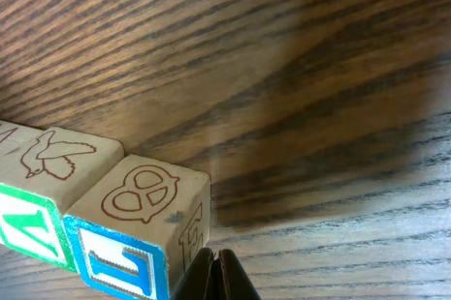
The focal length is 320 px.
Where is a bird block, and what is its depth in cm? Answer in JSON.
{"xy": [33, 184], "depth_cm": 8.4}
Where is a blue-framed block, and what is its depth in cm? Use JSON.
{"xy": [121, 261], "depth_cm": 8.0}
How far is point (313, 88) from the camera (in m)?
0.07
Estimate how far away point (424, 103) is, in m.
0.07
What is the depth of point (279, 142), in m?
0.08
